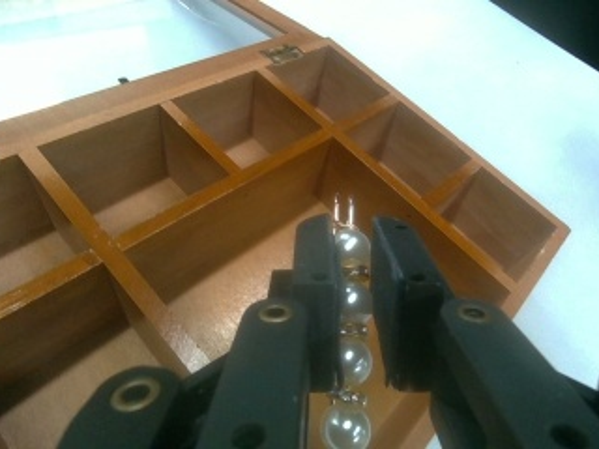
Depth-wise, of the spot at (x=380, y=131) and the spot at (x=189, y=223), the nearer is the spot at (x=189, y=223).
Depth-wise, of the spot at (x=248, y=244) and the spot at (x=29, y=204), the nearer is the spot at (x=29, y=204).
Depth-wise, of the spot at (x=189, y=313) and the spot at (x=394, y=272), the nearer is the spot at (x=394, y=272).
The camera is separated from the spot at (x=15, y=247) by 0.195 metres.
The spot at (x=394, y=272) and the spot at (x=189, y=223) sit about 0.116 metres from each other.
